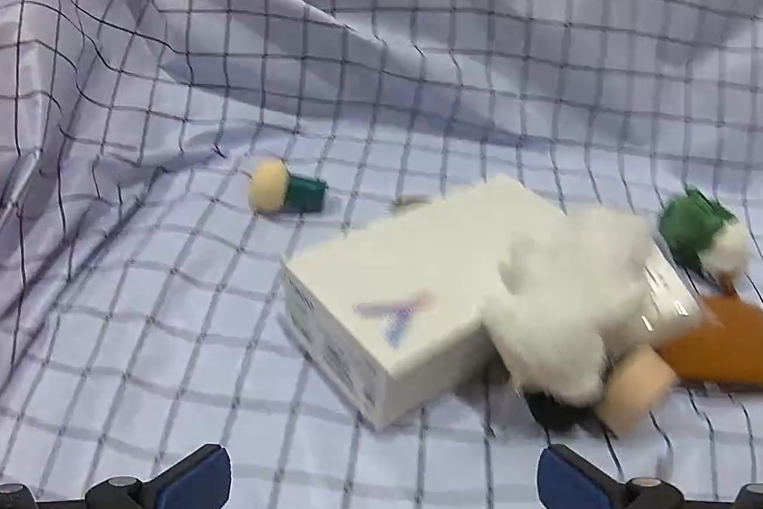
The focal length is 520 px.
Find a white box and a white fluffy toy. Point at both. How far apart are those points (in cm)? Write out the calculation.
White box: pixel (384, 304), depth ≈ 24.9 cm
White fluffy toy: pixel (571, 294), depth ≈ 23.6 cm
Difference across the image ≈ 8.9 cm
Depth difference = 24.9 - 23.6 = 1.3 cm
Straight-line distance = √(difference across the image² + depth difference²) = √(8.9² + 1.3²) = 9.0 cm
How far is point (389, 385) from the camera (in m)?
0.231
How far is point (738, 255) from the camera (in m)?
0.329
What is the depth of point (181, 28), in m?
0.362
